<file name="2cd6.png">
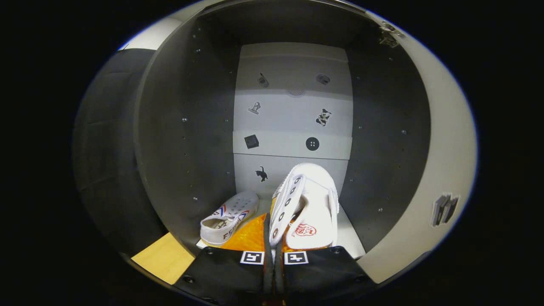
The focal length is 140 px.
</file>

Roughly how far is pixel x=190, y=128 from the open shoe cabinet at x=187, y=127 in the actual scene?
9 mm
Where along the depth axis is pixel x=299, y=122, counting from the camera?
366 mm
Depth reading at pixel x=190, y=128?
211 mm
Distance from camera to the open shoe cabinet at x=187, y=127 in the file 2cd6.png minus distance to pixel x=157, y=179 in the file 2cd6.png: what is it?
61 mm
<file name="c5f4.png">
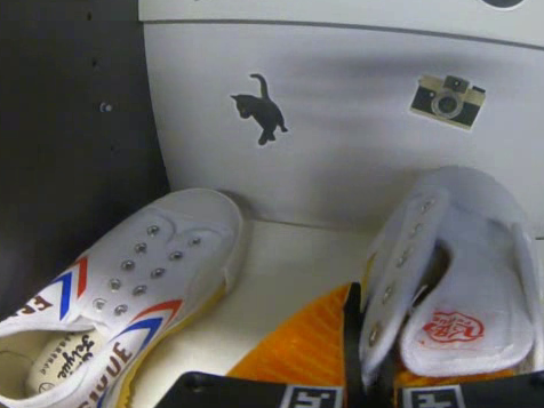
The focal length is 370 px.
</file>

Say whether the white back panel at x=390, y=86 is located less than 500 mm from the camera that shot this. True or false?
True
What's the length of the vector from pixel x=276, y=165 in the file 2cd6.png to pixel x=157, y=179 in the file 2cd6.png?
309 mm
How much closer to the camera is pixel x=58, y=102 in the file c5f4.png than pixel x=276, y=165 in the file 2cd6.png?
222 mm
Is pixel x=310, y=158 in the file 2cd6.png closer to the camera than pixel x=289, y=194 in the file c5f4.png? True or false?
False
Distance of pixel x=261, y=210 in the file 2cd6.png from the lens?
358 mm
